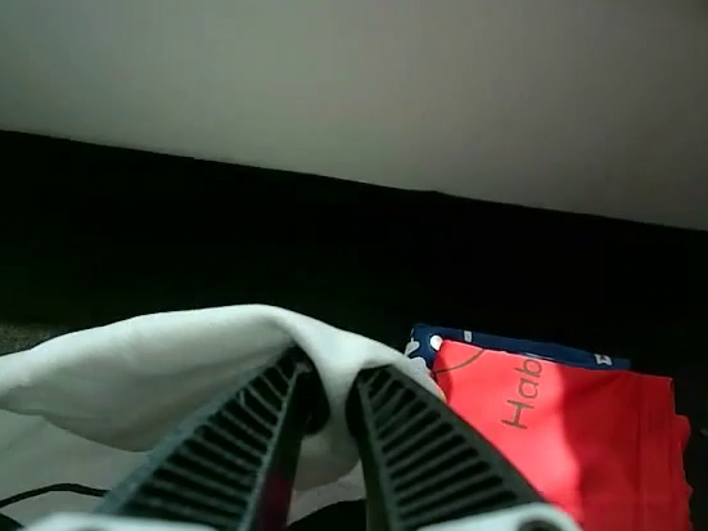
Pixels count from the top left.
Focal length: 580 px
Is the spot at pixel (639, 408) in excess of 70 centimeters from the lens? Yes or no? No.
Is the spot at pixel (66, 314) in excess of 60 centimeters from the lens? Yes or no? No.
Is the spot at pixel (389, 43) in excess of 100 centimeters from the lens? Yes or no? No.
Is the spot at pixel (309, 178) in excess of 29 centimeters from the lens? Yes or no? Yes.
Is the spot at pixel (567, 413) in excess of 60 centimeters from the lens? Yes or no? No.
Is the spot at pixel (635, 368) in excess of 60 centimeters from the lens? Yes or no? No.
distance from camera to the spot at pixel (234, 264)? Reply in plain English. Approximately 47.2 centimeters.
